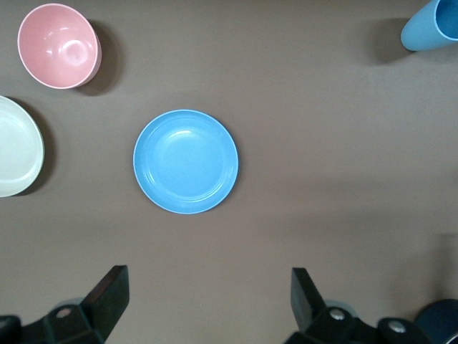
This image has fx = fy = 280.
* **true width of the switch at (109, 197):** Switch not found.
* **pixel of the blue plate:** (186, 161)
